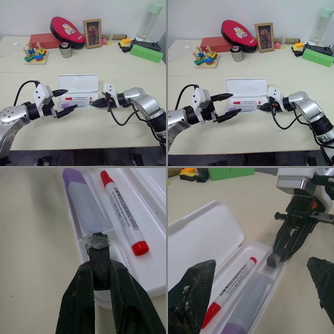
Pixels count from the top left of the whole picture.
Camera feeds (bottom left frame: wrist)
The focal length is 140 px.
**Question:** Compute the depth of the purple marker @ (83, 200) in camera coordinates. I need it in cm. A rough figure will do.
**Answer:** Approx. 15 cm.

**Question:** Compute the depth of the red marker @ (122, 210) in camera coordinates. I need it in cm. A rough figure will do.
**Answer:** Approx. 14 cm.

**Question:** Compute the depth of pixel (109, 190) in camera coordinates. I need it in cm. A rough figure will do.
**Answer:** Approx. 16 cm.

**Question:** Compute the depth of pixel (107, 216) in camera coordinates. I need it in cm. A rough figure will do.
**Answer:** Approx. 15 cm.

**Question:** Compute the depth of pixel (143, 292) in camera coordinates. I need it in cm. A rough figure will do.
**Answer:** Approx. 6 cm.

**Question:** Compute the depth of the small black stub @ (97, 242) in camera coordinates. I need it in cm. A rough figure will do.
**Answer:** Approx. 9 cm.

